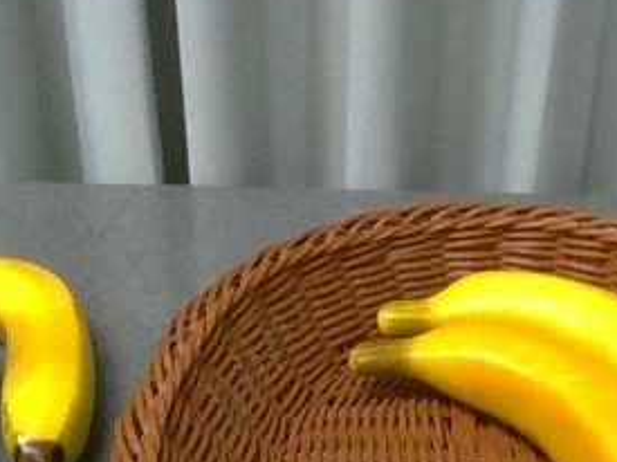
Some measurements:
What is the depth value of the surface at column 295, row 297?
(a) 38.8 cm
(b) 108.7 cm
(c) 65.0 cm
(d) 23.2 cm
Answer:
(a) 38.8 cm
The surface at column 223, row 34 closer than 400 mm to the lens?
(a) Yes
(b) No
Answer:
(b) No
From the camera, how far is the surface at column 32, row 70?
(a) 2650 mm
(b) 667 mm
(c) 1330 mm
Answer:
(b) 667 mm
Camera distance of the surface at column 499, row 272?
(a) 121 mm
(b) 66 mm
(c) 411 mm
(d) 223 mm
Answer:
(c) 411 mm
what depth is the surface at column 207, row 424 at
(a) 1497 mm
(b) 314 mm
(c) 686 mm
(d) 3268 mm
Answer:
(b) 314 mm
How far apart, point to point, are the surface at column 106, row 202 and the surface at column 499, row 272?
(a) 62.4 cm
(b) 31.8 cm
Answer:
(b) 31.8 cm
